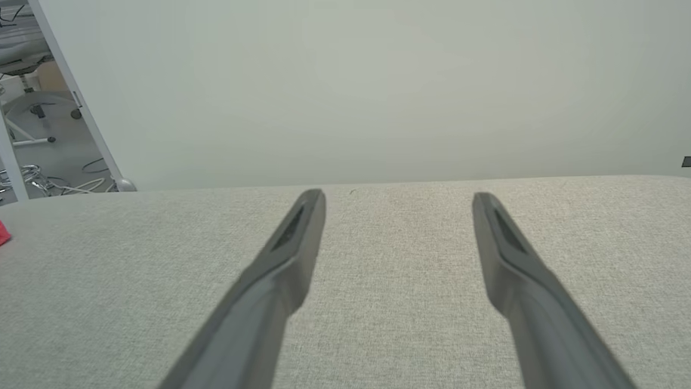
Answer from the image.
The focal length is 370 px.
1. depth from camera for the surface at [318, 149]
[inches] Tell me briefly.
The z-distance from the camera to the surface at [318, 149] is 28 inches.
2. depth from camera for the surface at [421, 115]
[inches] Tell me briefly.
The z-distance from the camera to the surface at [421, 115] is 25 inches.
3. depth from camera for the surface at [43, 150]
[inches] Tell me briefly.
The z-distance from the camera to the surface at [43, 150] is 82 inches.
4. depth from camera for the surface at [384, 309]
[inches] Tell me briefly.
The z-distance from the camera to the surface at [384, 309] is 12 inches.
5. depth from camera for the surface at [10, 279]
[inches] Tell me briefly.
The z-distance from the camera to the surface at [10, 279] is 16 inches.
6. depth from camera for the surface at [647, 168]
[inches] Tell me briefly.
The z-distance from the camera to the surface at [647, 168] is 22 inches.
